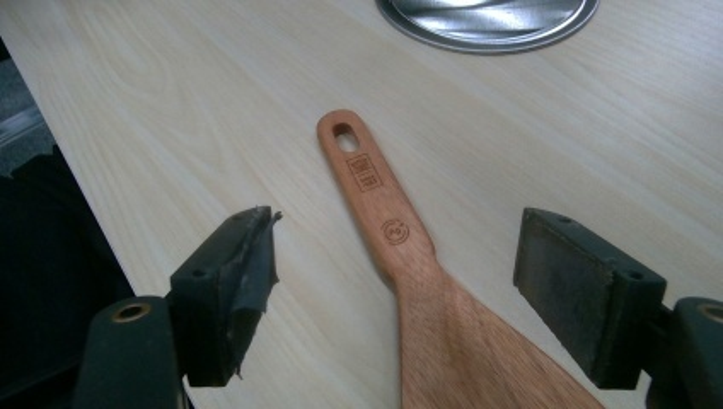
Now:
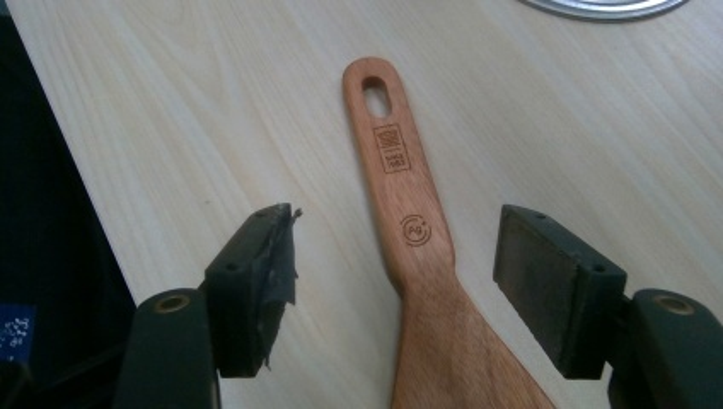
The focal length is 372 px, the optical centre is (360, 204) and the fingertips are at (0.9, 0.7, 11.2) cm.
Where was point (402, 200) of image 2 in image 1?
[379, 210]
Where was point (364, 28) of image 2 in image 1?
[329, 93]
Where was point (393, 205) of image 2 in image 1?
[372, 215]
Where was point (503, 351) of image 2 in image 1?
[496, 321]
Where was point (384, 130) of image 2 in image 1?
[356, 160]
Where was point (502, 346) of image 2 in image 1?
[493, 317]
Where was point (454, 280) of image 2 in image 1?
[436, 265]
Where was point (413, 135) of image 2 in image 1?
[380, 159]
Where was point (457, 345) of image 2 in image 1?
[451, 321]
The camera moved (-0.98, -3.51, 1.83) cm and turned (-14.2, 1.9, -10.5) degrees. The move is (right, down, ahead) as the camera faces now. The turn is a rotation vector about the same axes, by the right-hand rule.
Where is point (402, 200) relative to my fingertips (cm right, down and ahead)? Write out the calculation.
Same point in image 1: (379, 210)
Lens distortion: small
With the camera's turn undone = (379, 210) rotated by (14.2, -1.9, 10.5) degrees = (374, 119)
Shift in y = 119 - 200 = -81 px
Pixels from centre = 119 - 204 = -85 px
Depth = (focal length × move down - pixels from centre × move ahead) / shift = (372 × (-3.51) - (-85) × 1.83) / (-81) = (-1305.72 - (-155.55)) / (-81) = -1150.17 / (-81) = 14.2 cm
Right of the camera = (x - centre x) × depth / focal length = (402 - 360) × 14.2 / 372 = 1.6 cm
Down from the camera = (y - centre y) × depth / focal length = (200 - 204) × 14.2 / 372 = -0.2 cm
Offset = (right, down, depth) - fingertips = (1.6, -0.2, 14.2) - (0.9, 0.7, 11.2) = (0.7, -0.9, 3.0) cm
Between the fingers? no
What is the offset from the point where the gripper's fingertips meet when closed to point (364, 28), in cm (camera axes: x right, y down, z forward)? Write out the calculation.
Same point in image 1: (329, 93)
Lens distortion: small
With the camera's turn undone = (329, 93) rotated by (14.2, -1.9, 10.5) degrees = (345, -24)
Shift in y = -24 - 28 = -52 px
Pixels from centre = -24 - 204 = -228 px
Depth = (focal length × move down - pixels from centre × move ahead) / shift = (372 × (-3.51) - (-228) × 1.83) / (-52) = (-1305.72 - (-417.24)) / (-52) = -888.48 / (-52) = 17.1 cm
Right of the camera = (x - centre x) × depth / focal length = (364 - 360) × 17.1 / 372 = 0.2 cm
Down from the camera = (y - centre y) × depth / focal length = (28 - 204) × 17.1 / 372 = -8.1 cm
Offset = (right, down, depth) - fingertips = (0.2, -8.1, 17.1) - (0.9, 0.7, 11.2) = (-0.7, -8.8, 5.9) cm
Between the fingers? no
